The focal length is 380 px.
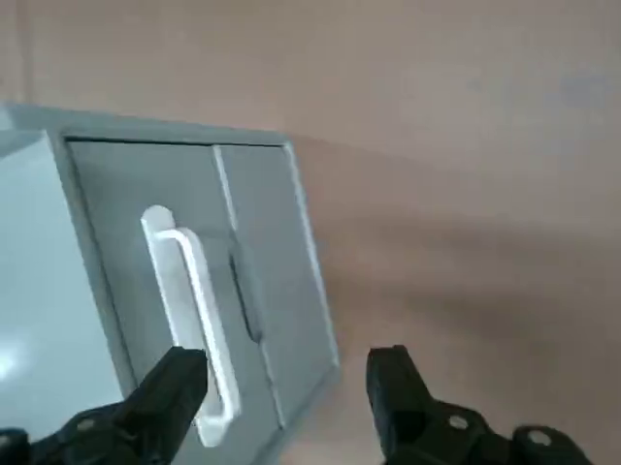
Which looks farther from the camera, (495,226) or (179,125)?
(495,226)

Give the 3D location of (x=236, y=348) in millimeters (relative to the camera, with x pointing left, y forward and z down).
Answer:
(76, 367, 110)

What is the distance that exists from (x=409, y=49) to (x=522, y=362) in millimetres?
397

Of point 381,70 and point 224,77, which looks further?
point 224,77

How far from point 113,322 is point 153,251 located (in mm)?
62

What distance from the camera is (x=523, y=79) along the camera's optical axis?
1.300ft

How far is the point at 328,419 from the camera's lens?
58.4 centimetres

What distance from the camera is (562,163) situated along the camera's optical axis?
395 mm

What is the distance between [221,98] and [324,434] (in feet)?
1.787

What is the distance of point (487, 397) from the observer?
1.555 feet

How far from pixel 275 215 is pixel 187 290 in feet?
0.584

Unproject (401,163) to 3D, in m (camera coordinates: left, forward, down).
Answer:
(-0.109, 0.466, -0.091)

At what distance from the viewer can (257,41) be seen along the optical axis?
515 millimetres

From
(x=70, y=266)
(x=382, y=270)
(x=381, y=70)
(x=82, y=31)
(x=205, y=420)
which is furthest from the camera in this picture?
(x=82, y=31)

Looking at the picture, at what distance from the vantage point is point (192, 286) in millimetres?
308

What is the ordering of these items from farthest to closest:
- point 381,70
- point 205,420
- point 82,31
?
point 82,31, point 381,70, point 205,420

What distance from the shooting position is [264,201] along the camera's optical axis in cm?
44.5

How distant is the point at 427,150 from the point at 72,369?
0.414m

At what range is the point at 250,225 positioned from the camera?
1.363ft

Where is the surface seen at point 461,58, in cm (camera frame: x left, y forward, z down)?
(-16.5, 41.6, -19.9)

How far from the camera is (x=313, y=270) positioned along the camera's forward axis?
0.525 m

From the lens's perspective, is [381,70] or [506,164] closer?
[506,164]

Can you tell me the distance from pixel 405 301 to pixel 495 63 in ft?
0.983
